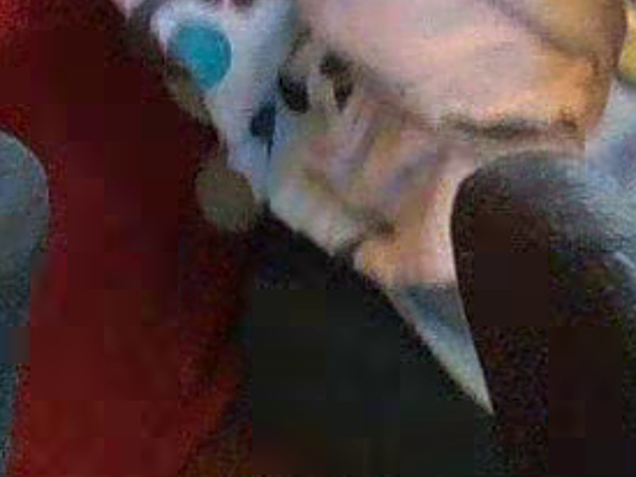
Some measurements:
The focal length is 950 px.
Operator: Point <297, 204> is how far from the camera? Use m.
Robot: 0.392 m
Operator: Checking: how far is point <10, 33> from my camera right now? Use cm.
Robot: 34.4 cm
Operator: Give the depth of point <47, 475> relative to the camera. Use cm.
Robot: 52.9 cm
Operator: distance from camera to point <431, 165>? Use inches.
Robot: 12.6 in
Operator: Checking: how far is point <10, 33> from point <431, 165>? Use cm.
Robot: 16.8 cm
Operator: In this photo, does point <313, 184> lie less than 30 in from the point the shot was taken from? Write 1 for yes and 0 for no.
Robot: 1
